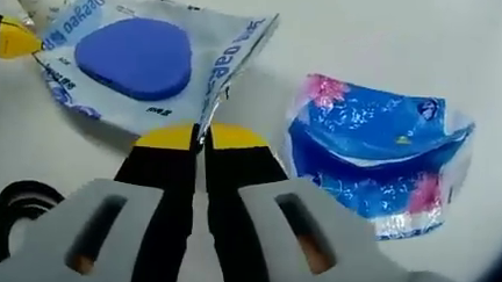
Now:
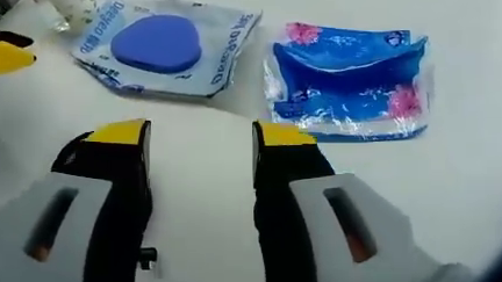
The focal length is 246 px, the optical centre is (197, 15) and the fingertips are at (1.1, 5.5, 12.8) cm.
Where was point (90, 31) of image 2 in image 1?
[57, 27]
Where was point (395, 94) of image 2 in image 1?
[418, 185]
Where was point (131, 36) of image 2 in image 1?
[103, 41]
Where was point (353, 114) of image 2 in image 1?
[371, 212]
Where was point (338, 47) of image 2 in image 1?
[366, 119]
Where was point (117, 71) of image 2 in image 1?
[74, 83]
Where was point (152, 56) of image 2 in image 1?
[122, 72]
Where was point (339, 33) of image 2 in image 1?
[369, 95]
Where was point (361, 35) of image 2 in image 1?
[393, 101]
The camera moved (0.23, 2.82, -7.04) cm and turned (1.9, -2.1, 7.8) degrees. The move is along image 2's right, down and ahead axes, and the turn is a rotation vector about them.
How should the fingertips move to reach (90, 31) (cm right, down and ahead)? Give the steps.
Same point in image 1: (57, 27)
Lens distortion: too large to triangulate
Estimated depth ~ 29.8 cm
Right of the camera ~ -14.1 cm
Down from the camera ~ 2.2 cm
Offset = (right, down, depth) - fingertips = (-14.1, 2.2, 29.8) - (1.1, 5.5, 12.8) = (-15.2, -3.3, 17.0) cm
Between the fingers? no
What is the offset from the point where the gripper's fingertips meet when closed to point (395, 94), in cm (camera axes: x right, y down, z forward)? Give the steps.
Same point in image 1: (418, 185)
Lens distortion: too large to triangulate
Estimated depth ~ 13.9 cm
Right of the camera ~ 15.6 cm
Down from the camera ~ 6.3 cm
Offset = (right, down, depth) - fingertips = (15.6, 6.3, 13.9) - (1.1, 5.5, 12.8) = (14.5, 0.8, 1.1) cm
Between the fingers? no
